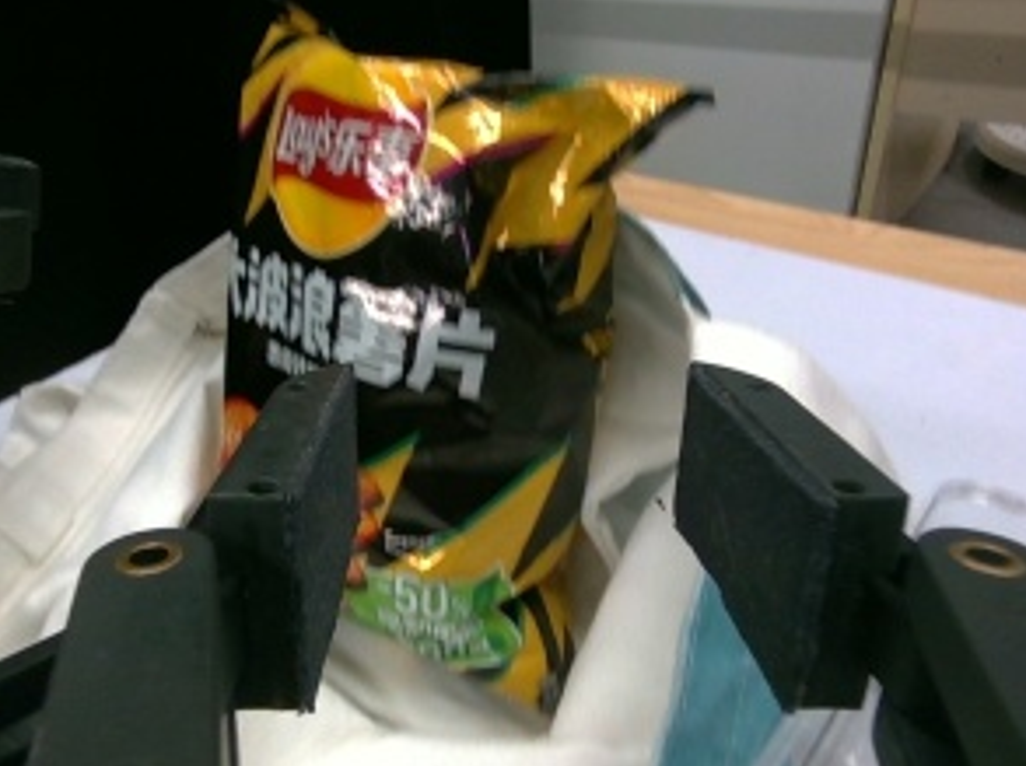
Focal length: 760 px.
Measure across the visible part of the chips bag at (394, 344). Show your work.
Actual span ≈ 11.0 cm
Edge pixels: (234, 306), (595, 393)
Span in the image = sqrt((595 - 234)^2 + (393 - 306)^2) = 371 px
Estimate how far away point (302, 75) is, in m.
0.213
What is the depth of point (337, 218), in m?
0.204
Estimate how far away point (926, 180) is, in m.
1.664
